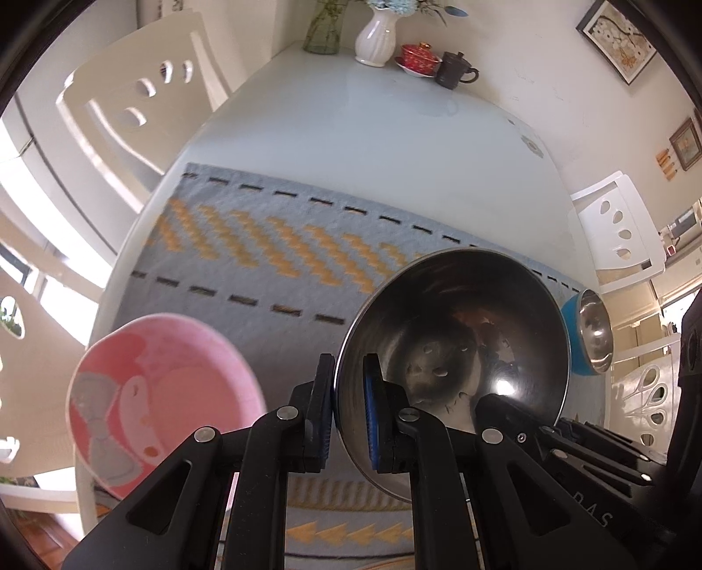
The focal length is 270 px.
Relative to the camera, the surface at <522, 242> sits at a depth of 32.5 centimeters.
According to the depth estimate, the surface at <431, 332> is 14.7 centimeters from the camera.
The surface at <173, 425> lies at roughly 16.1 centimeters from the camera.
